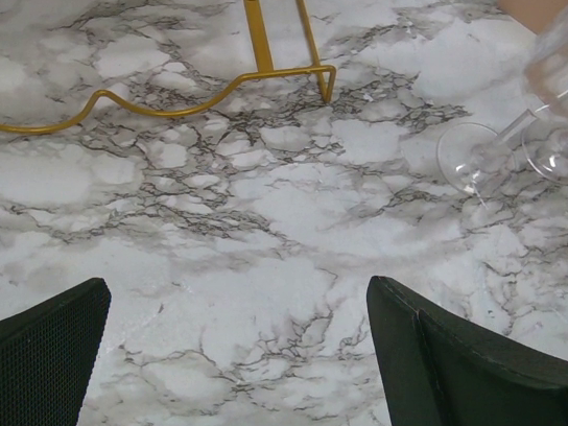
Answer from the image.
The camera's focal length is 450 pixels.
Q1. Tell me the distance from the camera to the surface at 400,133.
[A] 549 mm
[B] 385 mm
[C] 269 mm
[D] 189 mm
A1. B

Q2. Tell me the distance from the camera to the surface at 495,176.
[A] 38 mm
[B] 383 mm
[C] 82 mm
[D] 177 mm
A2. B

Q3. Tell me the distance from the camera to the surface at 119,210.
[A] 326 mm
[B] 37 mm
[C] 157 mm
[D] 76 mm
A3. A

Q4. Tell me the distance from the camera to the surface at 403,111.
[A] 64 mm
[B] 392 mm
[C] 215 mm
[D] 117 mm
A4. B

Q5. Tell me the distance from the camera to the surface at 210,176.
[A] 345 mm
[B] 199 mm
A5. A

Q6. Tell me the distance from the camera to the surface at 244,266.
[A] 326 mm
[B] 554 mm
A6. A

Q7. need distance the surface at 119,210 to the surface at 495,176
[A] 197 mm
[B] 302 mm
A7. B

